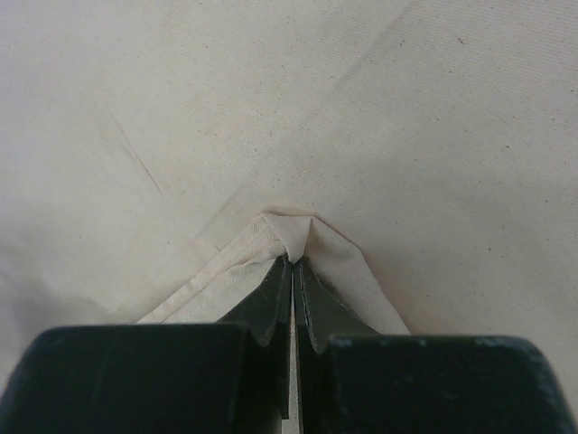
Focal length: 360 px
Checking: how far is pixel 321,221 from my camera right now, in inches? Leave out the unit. 5.4
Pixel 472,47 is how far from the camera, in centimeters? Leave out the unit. 10.1
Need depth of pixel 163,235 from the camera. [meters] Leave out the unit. 0.179
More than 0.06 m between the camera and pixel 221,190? Yes.
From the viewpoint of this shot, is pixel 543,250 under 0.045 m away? No.
